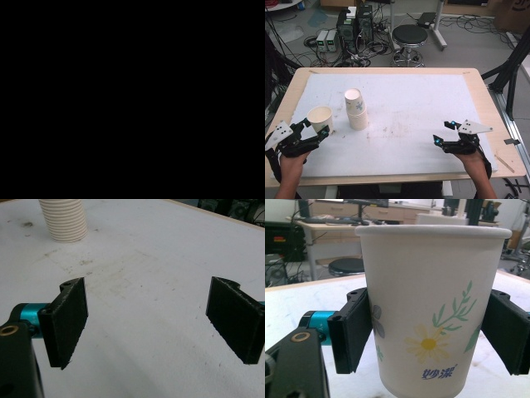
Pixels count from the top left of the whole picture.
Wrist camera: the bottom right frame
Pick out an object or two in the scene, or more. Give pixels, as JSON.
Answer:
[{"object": "upright paper cup", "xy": [432, 302]}]

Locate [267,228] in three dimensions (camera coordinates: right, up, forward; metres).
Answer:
(-1.524, 0.826, 2.202)

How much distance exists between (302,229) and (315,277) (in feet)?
3.157

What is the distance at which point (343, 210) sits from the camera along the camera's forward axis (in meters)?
2.146

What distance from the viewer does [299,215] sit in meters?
1.541

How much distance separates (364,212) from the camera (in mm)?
2422

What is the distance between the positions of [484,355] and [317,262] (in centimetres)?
245.0

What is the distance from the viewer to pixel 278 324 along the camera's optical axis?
0.290m

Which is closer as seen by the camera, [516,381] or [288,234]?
[516,381]

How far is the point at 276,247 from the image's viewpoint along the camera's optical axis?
230.1 centimetres

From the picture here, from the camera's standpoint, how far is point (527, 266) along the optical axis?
2915 millimetres

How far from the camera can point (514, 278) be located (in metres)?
0.651

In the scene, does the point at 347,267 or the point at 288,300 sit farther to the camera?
the point at 347,267

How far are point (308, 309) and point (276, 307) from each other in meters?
0.057

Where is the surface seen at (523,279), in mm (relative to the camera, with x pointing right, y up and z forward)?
(480, 71, 651)

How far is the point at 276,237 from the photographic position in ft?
7.388

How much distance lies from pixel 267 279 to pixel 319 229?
59.4cm

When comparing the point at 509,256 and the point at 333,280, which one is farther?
the point at 509,256
